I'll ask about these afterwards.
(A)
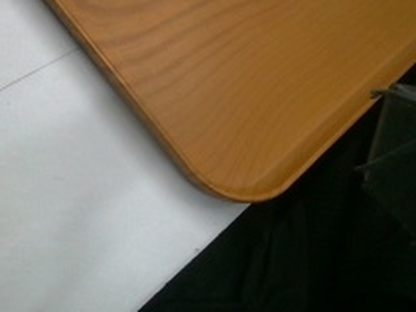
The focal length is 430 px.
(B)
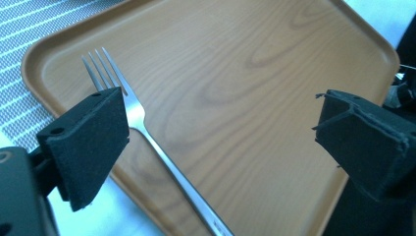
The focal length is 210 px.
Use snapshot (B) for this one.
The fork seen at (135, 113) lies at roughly 173 millimeters from the camera.
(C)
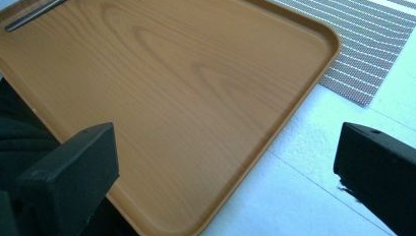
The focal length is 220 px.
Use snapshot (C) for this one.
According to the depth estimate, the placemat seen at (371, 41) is 238 millimeters from the camera.
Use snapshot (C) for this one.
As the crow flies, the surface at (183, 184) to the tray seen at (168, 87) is 99 millimeters.
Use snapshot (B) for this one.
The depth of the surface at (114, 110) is 83 millimeters.
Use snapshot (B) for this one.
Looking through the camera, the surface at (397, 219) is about 195 millimeters away.
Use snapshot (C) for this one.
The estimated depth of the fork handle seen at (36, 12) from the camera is 296 millimeters.
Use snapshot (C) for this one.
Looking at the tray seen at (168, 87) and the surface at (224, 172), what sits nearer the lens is the surface at (224, 172).
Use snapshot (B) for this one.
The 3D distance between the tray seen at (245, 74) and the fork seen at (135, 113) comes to 117 millimeters.
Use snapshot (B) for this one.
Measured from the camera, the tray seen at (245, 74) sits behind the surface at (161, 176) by 59 millimeters.
